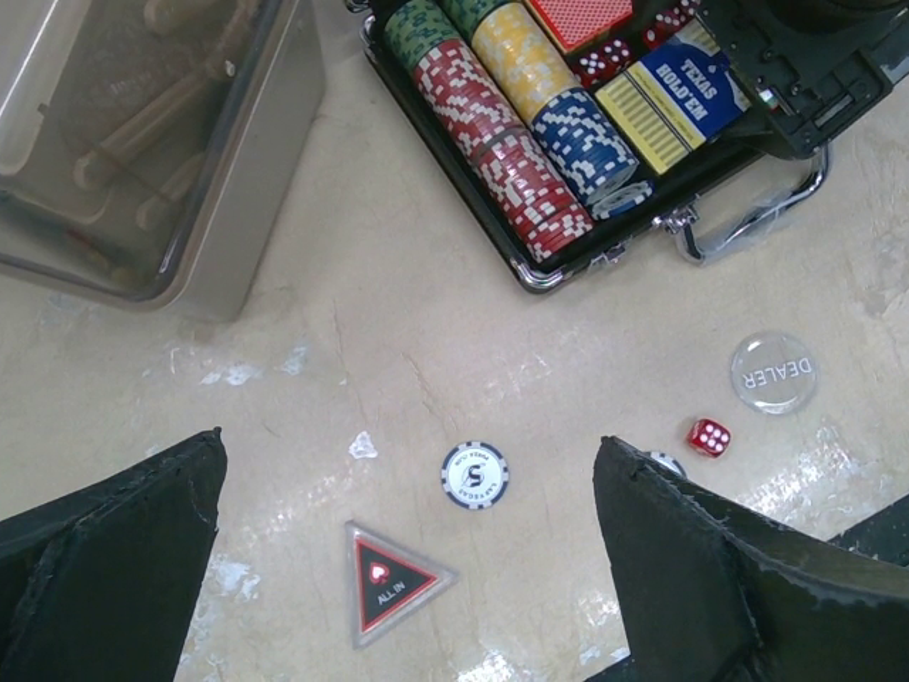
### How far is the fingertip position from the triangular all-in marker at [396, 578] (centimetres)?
23.3 centimetres

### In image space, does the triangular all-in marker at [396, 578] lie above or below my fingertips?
below

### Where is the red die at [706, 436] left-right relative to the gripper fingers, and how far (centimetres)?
16.1 centimetres to the right

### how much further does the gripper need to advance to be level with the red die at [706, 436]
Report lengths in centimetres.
11.5 centimetres

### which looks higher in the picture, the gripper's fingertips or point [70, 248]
point [70, 248]

